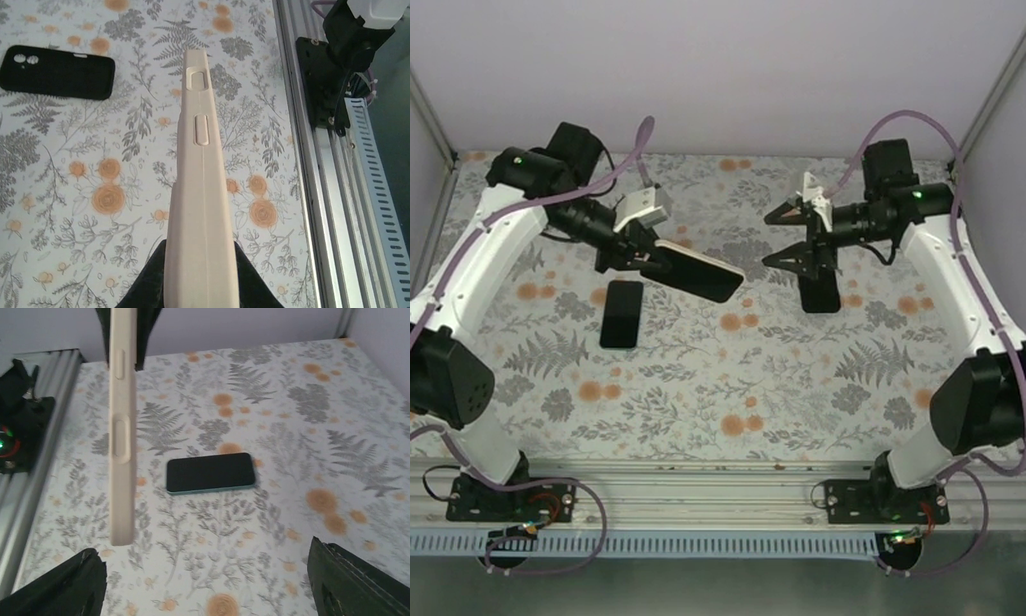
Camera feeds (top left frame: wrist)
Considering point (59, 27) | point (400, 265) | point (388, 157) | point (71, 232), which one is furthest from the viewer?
point (388, 157)

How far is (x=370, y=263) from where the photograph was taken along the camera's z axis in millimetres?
414

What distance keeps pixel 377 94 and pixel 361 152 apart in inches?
5.84

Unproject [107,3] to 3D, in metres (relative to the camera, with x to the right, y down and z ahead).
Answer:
(-0.171, -0.262, 0.516)

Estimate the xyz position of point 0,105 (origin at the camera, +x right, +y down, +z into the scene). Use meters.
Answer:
(-0.270, -0.064, 0.387)

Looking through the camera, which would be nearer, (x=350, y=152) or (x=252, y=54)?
(x=350, y=152)

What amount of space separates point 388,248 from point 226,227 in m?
0.460

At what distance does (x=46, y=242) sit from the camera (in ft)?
1.088

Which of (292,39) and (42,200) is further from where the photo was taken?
(292,39)

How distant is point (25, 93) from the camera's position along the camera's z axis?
40.3 cm

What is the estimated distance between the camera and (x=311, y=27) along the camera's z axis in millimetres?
622

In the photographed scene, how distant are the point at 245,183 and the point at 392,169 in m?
0.259

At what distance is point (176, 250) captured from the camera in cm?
6.4

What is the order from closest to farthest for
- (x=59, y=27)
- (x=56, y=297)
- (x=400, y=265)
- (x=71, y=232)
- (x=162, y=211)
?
1. (x=56, y=297)
2. (x=71, y=232)
3. (x=162, y=211)
4. (x=400, y=265)
5. (x=59, y=27)

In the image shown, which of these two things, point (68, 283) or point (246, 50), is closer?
point (68, 283)

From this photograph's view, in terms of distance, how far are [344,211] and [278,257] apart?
13.1 cm

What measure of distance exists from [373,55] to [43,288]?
50.8 centimetres

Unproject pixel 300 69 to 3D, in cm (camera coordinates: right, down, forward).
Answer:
(17.3, -15.4, 55.5)

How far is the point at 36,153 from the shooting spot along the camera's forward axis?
372 mm

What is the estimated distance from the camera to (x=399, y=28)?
698 mm

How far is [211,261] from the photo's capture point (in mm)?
61

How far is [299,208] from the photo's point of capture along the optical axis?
433 millimetres

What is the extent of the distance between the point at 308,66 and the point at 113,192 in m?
0.403
